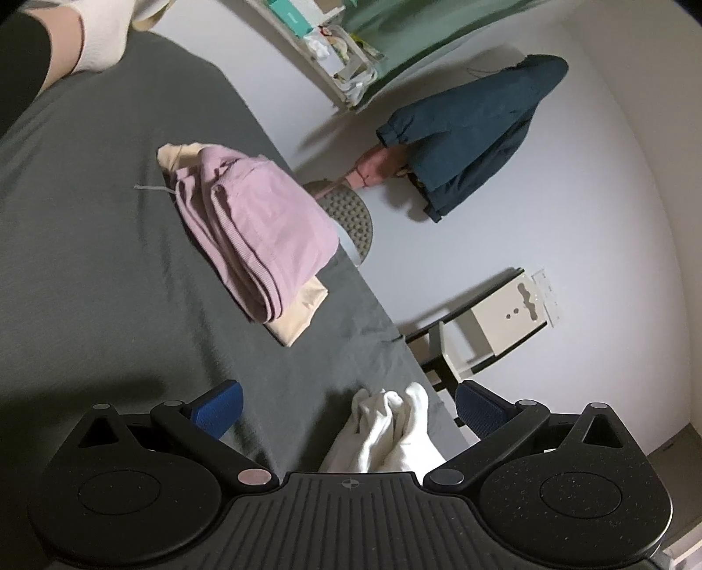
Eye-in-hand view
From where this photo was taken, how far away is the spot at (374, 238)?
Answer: 162.3 cm
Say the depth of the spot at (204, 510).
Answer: 5.0 cm
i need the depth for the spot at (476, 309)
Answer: 153.8 cm
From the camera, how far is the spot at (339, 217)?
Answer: 155.4 cm
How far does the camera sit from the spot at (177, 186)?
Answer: 22.9 cm
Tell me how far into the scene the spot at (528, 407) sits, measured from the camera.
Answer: 8.8 cm
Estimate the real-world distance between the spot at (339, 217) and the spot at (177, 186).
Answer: 136.6 cm
